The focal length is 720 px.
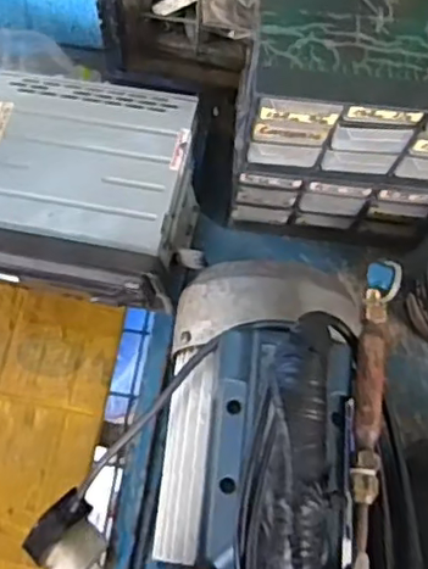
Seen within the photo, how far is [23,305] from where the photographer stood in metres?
0.642

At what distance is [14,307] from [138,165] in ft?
0.605

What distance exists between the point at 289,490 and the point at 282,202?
29.4 centimetres

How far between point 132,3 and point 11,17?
13.4cm

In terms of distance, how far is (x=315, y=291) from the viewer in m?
0.506

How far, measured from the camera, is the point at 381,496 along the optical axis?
427mm

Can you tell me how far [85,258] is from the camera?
53.9 centimetres

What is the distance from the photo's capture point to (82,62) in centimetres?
69.6

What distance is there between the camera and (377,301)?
18.00 inches

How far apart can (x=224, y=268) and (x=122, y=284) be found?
7.6 cm

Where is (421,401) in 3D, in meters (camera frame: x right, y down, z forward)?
(0.172, 0.093, 0.629)

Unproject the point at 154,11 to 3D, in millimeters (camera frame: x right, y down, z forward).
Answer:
(-54, -246, 616)

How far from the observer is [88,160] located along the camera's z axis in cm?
55.2

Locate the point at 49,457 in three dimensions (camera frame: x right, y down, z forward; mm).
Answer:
(-130, 131, 605)

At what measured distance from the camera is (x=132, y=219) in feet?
1.752

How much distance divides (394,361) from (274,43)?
1.023 ft

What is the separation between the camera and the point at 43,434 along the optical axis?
61.0 cm

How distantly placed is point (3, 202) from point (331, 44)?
0.910 ft
